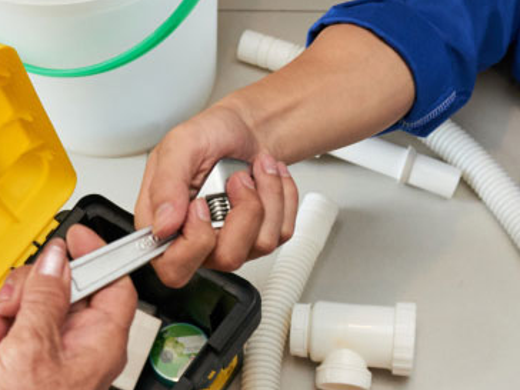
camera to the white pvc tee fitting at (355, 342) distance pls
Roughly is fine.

884 millimeters

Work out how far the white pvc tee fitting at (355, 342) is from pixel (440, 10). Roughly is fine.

254 millimeters

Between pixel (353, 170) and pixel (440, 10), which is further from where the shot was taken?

pixel (353, 170)

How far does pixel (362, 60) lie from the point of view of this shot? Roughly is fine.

816 millimeters

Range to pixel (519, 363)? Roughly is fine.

912 millimeters

